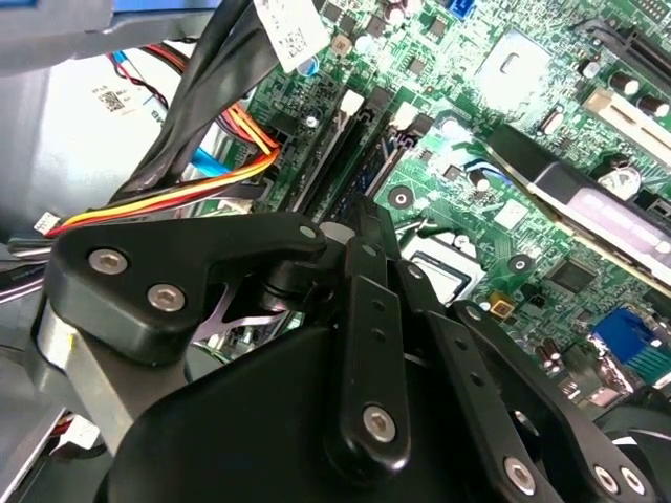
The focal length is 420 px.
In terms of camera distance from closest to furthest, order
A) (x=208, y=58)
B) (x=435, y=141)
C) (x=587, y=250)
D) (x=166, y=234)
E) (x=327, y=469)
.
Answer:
1. (x=327, y=469)
2. (x=166, y=234)
3. (x=208, y=58)
4. (x=435, y=141)
5. (x=587, y=250)

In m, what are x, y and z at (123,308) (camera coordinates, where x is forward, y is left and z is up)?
(0.067, 0.034, -0.010)

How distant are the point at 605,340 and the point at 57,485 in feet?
1.047

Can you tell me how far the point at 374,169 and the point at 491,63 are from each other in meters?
0.063

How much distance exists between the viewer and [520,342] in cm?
24.3

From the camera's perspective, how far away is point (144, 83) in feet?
0.441

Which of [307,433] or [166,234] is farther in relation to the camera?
[166,234]

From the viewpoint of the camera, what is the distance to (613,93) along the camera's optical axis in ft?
0.524

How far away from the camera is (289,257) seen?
113 millimetres

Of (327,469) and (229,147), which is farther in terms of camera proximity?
(229,147)

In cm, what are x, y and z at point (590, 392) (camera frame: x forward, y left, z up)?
(22.4, -14.0, -7.9)

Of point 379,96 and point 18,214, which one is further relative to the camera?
point 18,214

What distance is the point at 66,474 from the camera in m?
0.239

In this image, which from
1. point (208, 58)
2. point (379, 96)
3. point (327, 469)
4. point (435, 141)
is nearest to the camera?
point (327, 469)

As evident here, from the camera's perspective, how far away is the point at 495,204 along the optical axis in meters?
0.199

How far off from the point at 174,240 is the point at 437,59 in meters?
0.132

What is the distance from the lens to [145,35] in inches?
3.70

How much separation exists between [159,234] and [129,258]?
11 mm

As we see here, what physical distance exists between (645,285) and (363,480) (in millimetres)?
231

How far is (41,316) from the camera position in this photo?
7.6 cm

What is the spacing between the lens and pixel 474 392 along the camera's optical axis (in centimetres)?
8.1

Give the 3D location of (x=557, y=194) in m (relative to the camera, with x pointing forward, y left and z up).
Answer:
(0.122, -0.066, 0.016)

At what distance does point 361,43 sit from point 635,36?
10.2cm
